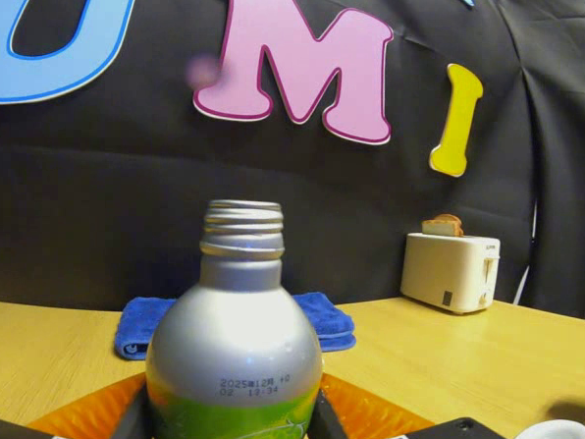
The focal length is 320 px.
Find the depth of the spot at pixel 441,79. It's about 60.2 cm away.
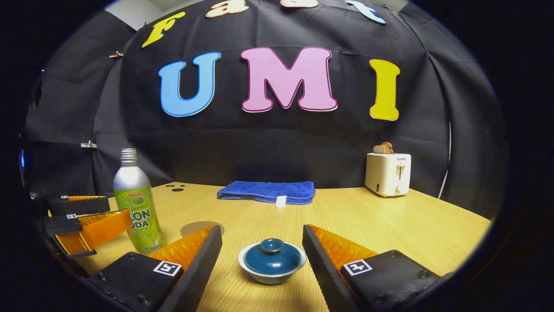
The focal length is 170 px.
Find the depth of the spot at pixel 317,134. It's about 68.1 cm away.
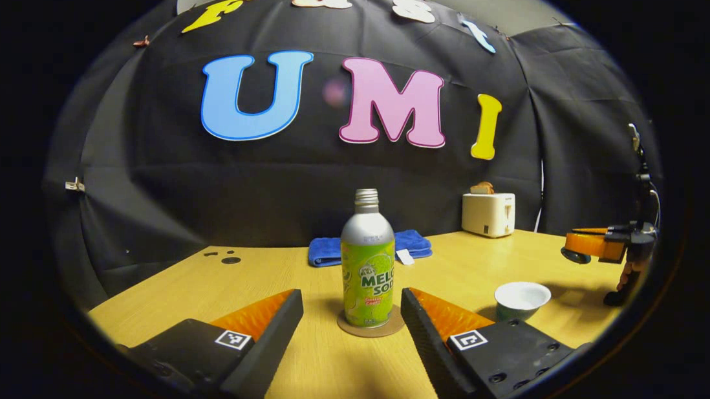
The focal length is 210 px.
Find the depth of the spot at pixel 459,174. It's about 67.1 cm away.
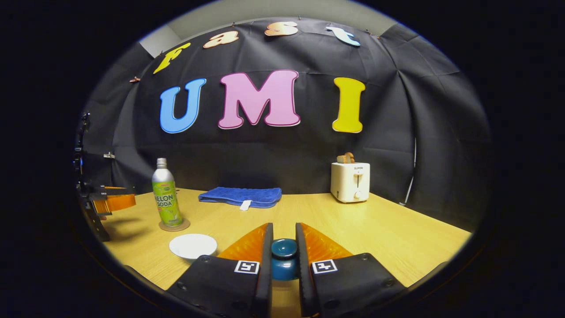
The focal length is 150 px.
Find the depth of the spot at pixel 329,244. It's about 8.9 cm away.
